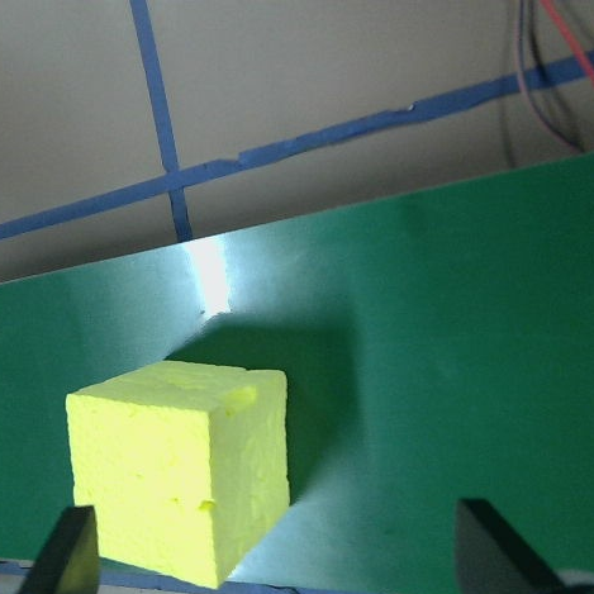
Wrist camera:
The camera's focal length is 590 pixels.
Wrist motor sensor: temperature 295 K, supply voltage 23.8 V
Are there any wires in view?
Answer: Yes, near the top right.
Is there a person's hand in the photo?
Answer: No, there isn't.
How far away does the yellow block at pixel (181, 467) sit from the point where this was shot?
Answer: 198mm
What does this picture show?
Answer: A bright yellow foam-like block sits on a green surface between two dark gripper fingers, with blue lines on a pale surface and some wires beyond it.
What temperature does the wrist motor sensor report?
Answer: 295 K
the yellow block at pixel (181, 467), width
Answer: 82mm
